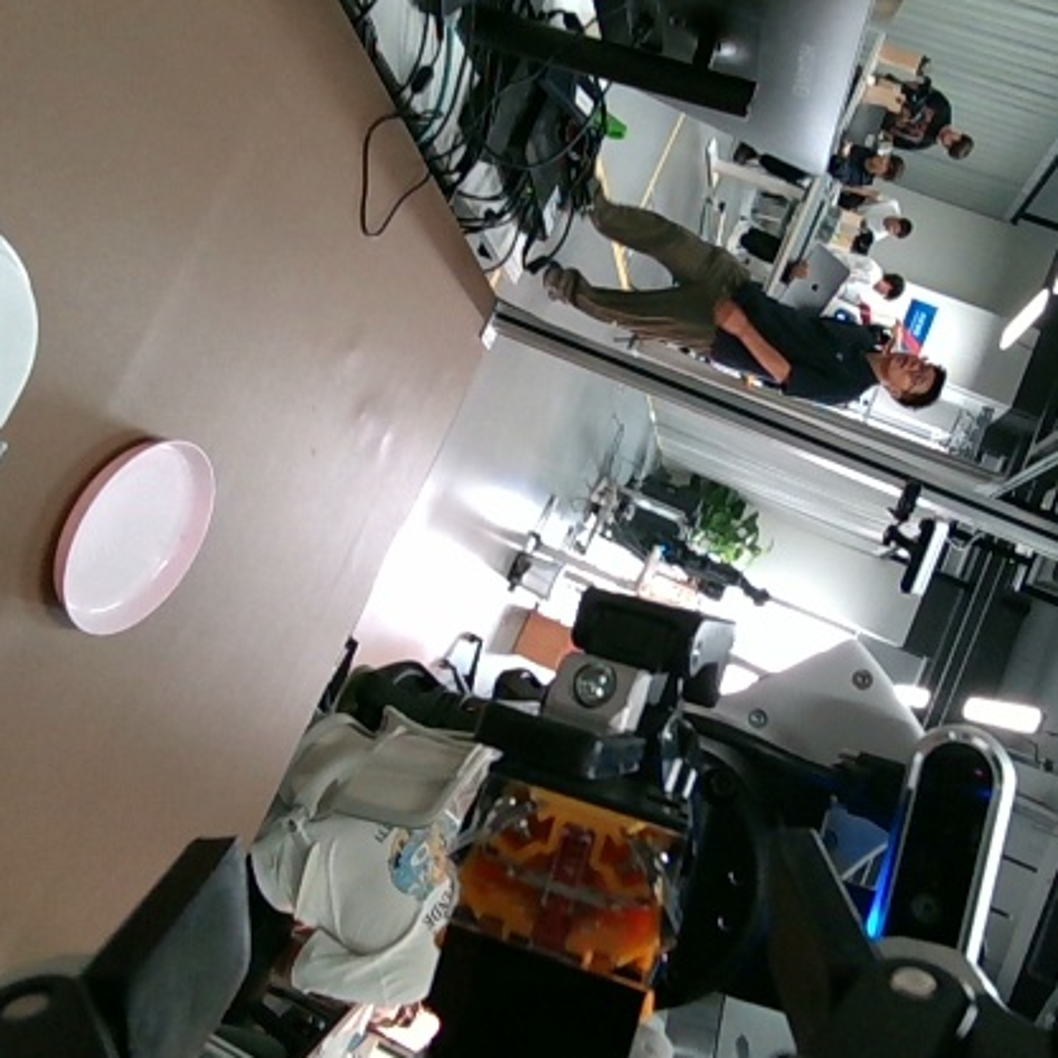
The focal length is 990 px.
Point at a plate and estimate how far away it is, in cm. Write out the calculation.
Location: (135, 531)
Edge pixels: (85, 630), (179, 442)
Apparent size = √((179 - 85)² + (630 - 442)²) = 210 px
Actual size ≈ 17.9 cm
Distance = focal length × actual size / apparent size = 990 × 17.9 / 210 = 84.4 cm
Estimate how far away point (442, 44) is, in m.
1.03
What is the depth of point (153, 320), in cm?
78.6
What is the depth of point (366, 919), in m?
2.01
